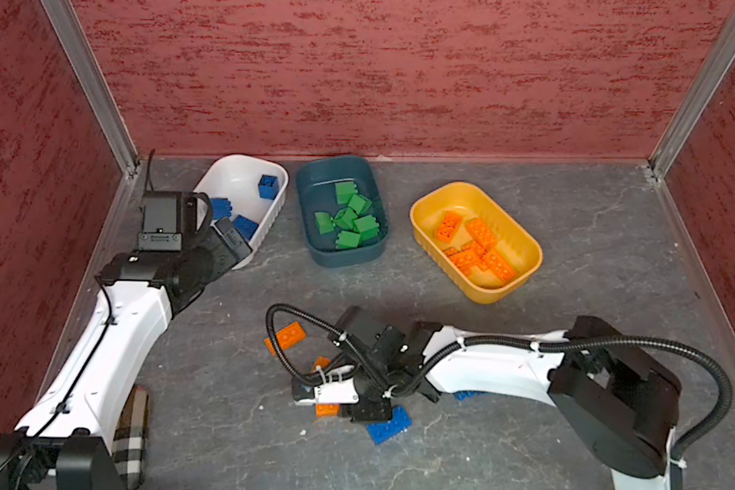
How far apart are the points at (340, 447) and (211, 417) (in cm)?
21.0
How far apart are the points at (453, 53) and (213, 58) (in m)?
0.459
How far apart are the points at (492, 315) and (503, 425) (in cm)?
19.7
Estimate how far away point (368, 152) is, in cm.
126.4
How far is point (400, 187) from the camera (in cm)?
120.3
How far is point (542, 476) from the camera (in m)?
0.830
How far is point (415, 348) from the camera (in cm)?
66.3
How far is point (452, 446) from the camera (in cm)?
85.8
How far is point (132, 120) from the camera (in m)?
1.198
